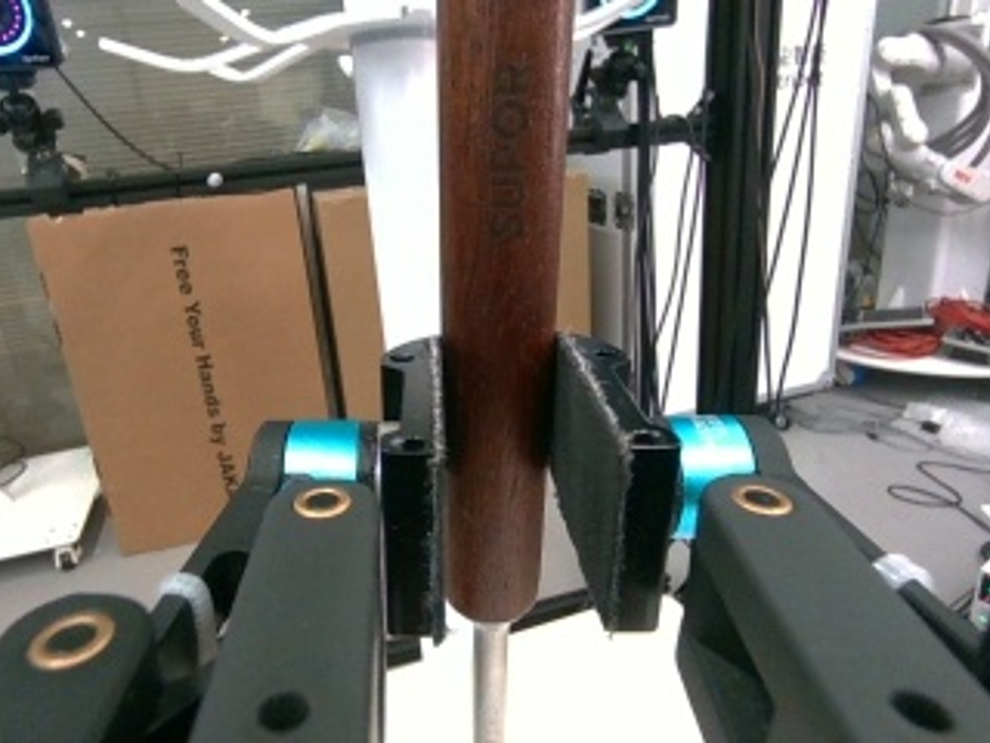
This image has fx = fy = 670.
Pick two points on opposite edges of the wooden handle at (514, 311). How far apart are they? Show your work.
True span ≈ 1.7 cm
Endpoints: (443, 311), (555, 311)
Apparent span = 555 - 443 = 112 px
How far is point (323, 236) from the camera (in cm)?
177.2
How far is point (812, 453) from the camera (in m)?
2.09
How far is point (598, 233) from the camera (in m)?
2.10
